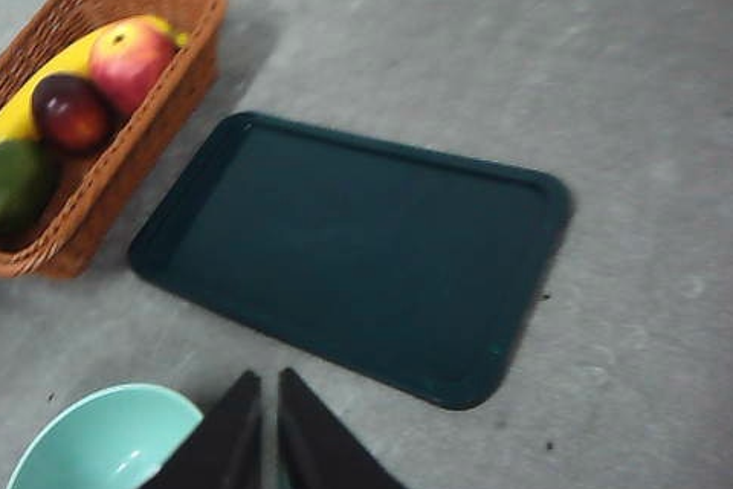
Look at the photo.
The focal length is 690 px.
(1) What is the depth value of the dark maroon fruit at 71,112? I need it in meters. No need to be exact. Answer in a sentence.
Solution: The dark maroon fruit at 71,112 has a depth from the camera of 0.53 m.
(2) I need to point straight at the teal bowl at 80,472. How much left/right, how much up/down? I need it in meters. No need to be exact. Answer in a sentence.
Solution: You point straight at the teal bowl at 80,472 after moving 0.10 m to the left and 0.20 m down.
(3) I need to center on the dark maroon fruit at 71,112. Shift left or right? Answer in a sentence.
Solution: In this image, the dark maroon fruit at 71,112 sits on the gripper's left.
(4) Check whether the dark tray at 361,254 sits less than 0.8 m away from the jaw tips. Yes or no?
Solution: Yes
(5) how far do I still have to push forward to be even with the teal bowl at 80,472
I need it in meters. No need to be exact. Answer in a sentence.
Solution: Ignoring sideways offset, the teal bowl at 80,472 is ahead of the fingertips along the tool axis by 0.21 m.
(6) Does reaching the red-orange fruit at 132,60 mean moving the hand left or right? Answer in a sentence.
Solution: To line up with the red-orange fruit at 132,60, the gripper must shift left.
(7) Would the gripper have to move left or right to meet the avocado at 8,188? Answer in a sentence.
Solution: Relative to the end effector, the avocado at 8,188 falls on the left.
